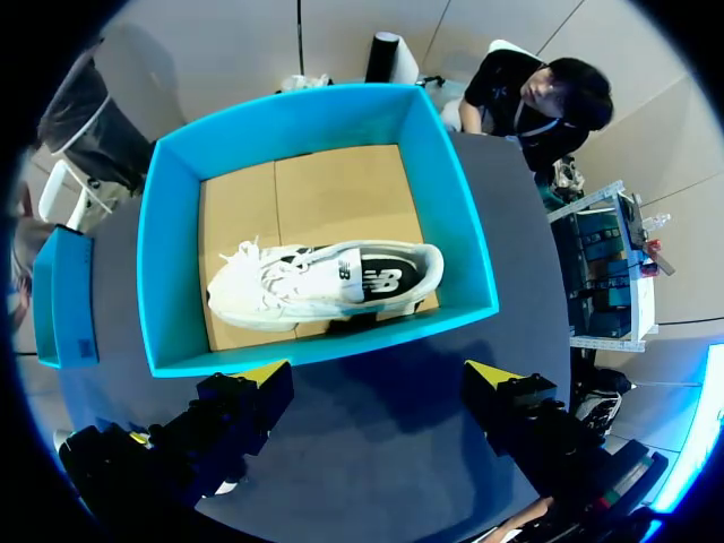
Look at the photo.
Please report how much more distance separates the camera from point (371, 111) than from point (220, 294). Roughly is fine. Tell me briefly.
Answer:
About 4 cm.
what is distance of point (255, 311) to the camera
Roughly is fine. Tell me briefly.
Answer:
Maybe 23 cm.
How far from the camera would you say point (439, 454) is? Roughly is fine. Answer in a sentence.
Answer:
I'd say 32 cm.
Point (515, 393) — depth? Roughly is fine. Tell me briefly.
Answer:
Around 7 cm.
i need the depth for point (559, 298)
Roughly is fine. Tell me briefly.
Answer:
Estimated at 40 cm.
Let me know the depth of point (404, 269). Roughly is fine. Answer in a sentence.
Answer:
The camera is 29 cm from point (404, 269).
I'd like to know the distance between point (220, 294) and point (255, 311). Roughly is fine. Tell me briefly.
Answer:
Somewhere around 6 cm.
